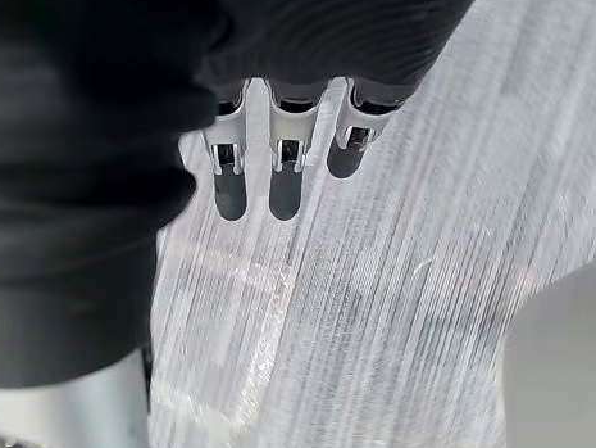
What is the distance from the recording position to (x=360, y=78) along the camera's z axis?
0.351ft

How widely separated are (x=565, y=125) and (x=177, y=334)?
26.38 inches

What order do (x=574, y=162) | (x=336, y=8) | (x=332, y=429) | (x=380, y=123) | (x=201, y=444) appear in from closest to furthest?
1. (x=336, y=8)
2. (x=380, y=123)
3. (x=574, y=162)
4. (x=332, y=429)
5. (x=201, y=444)

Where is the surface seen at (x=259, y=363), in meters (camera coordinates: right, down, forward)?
(-0.065, 0.231, 0.635)

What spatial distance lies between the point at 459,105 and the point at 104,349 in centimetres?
57.9

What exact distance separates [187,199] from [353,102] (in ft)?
0.276

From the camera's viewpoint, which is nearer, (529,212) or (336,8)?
(336,8)

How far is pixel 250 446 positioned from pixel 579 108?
66.1 cm

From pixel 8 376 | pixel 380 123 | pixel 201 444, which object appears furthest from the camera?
pixel 201 444

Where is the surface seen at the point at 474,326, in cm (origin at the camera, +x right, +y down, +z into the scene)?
(22.3, 13.1, 51.8)

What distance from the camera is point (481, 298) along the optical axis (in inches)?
20.41

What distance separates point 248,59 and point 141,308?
0.051m

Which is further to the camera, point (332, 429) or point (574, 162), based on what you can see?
point (332, 429)

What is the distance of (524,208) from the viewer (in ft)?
1.671

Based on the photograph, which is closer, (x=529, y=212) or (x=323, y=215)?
(x=529, y=212)

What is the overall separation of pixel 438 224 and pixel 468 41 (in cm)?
24.7

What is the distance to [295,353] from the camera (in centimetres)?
61.2

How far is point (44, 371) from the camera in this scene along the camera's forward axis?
0.047m

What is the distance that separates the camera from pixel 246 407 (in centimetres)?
63.8

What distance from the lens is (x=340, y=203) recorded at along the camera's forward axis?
0.604 m

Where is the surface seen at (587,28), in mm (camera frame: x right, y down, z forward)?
(344, -233, 501)

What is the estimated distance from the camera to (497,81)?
533 mm

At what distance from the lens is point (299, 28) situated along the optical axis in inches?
2.77
